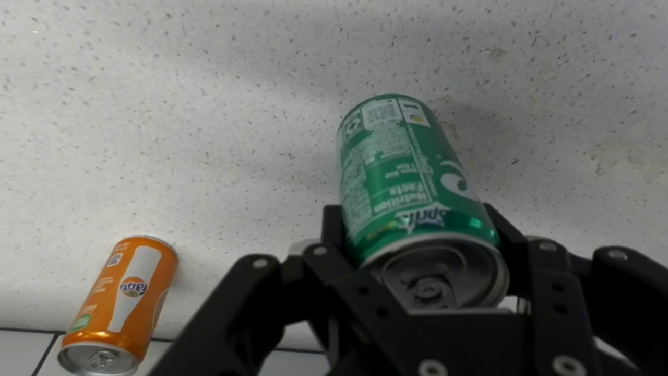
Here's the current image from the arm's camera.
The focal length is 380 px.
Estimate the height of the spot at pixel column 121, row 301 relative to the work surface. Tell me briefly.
Its height is 6.9 centimeters.
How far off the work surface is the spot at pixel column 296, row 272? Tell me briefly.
It's 17.1 centimeters up.
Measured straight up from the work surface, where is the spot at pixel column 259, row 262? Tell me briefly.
Its height is 17.1 centimeters.
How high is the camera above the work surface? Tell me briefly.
The camera is at 24.8 centimeters.
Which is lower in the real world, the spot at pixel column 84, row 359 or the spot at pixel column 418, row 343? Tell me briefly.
The spot at pixel column 84, row 359 is lower.
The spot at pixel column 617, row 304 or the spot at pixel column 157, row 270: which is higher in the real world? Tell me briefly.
It's the spot at pixel column 617, row 304.
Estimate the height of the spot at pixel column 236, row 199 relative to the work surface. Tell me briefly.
Its height is 0.0 centimeters.
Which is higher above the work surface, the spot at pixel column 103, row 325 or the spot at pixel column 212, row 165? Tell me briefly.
The spot at pixel column 103, row 325 is higher.
